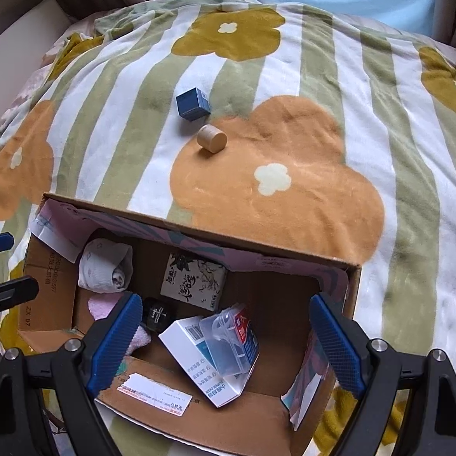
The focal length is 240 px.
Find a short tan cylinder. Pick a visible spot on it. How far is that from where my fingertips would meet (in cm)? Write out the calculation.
Where the fingertips would meet: at (224, 297), depth ≈ 12.9 cm
Short tan cylinder: at (211, 138), depth ≈ 28.2 cm
Forward = object depth − fingertip depth = 28.2 − 12.9 = 15.3 cm
Right of the fingertips ≈ -1.5 cm
Down from the fingertips ≈ -15.1 cm
Straight-line distance = √(forward² + right² + down²) = √(15.3² + (-1.5)² + (-15.1)²) = 21.5 cm
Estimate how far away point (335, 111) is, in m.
0.29
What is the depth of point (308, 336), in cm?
21.4
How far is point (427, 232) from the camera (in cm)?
21.1
